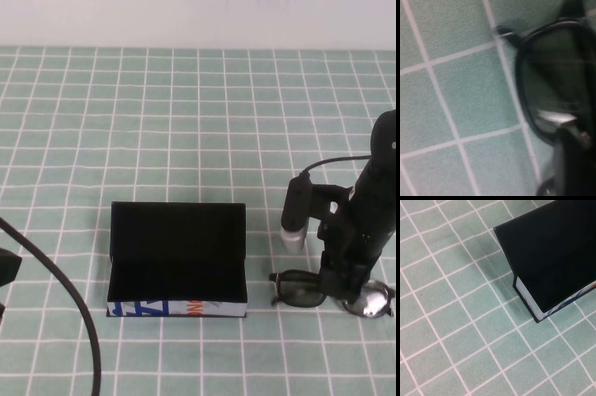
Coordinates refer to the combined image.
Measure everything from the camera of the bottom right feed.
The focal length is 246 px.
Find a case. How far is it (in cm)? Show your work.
Pixel: (562, 257)
Edge pixels: (536, 208), (585, 294)
Apparent size = sqrt((585 - 536)**2 + (294 - 208)**2) = 99 px
Actual size ~ 13.5 cm
Distance from the camera = focal length * actual size / apparent size = 246 * 13.5 / 99 = 33.5 cm
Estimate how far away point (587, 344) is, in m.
0.338
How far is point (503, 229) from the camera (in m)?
0.308
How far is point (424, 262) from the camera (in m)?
0.360
